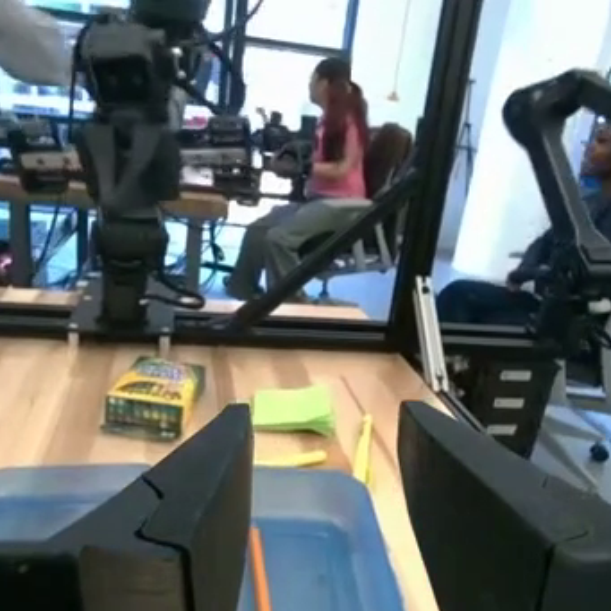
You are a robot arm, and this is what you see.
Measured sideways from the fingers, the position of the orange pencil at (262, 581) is 0.6 in to the left.
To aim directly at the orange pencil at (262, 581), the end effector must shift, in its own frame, down.
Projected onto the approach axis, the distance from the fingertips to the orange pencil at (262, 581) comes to 7.7 in.
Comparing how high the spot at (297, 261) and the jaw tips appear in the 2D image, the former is higher.
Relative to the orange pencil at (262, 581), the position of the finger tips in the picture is higher.
